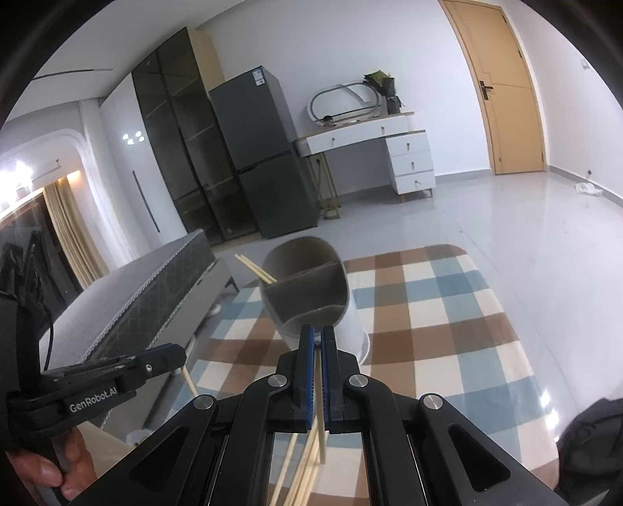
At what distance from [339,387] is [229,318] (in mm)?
523

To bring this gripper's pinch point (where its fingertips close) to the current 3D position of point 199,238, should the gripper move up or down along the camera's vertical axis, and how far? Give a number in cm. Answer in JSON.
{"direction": "up", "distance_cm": 20.6}

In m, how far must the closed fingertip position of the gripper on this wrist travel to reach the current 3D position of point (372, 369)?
0.23

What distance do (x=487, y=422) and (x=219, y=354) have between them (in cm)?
47.5

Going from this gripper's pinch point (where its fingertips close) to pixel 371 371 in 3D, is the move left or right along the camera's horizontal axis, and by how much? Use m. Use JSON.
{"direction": "right", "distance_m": 0.076}

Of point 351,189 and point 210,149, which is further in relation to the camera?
point 351,189

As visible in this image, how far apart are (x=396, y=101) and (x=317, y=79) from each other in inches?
29.66

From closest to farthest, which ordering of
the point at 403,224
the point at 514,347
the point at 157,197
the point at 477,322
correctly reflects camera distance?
the point at 514,347, the point at 477,322, the point at 403,224, the point at 157,197

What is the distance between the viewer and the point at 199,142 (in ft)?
5.58

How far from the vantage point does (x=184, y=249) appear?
3.354ft

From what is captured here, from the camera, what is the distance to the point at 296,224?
196.4cm

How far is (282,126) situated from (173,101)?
116.4 cm

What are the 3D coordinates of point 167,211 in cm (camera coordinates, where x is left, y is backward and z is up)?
(157.5, -210.4, 61.1)

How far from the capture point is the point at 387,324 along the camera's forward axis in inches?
15.14

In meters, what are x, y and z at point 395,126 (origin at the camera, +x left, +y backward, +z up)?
(-0.576, -1.496, 1.072)

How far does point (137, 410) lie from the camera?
1.790ft

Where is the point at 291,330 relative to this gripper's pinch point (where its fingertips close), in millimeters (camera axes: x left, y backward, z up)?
(33, -155, -36)

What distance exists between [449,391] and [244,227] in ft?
7.03

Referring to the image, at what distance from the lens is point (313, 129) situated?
6.514 feet

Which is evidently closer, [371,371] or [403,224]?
[371,371]

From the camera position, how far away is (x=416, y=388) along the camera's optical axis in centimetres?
26.8

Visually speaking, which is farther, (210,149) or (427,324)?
(210,149)

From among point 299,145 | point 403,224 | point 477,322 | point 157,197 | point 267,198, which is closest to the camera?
point 477,322

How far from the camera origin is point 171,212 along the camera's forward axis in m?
2.10

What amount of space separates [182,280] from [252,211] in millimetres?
1091

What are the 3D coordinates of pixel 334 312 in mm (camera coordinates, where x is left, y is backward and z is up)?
(-20, -283, -51)

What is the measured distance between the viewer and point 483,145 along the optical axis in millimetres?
1800
